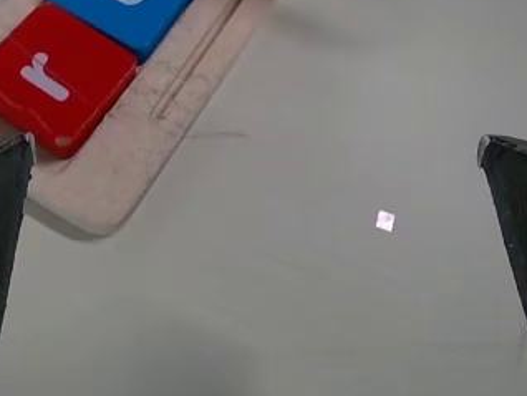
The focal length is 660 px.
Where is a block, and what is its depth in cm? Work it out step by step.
Position in the image: (53, 78)
Edges: (5, 39), (104, 114)
Size in pixels = √((104 - 5)² + (114 - 39)²) = 124 px
True size ≈ 3.1 cm
Distance from the camera = focal length · true size / size in pixels = 660 · 3.1 / 124 = 16.5 cm
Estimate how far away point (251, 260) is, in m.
0.15
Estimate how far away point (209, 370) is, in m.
0.14
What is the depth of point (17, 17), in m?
0.17
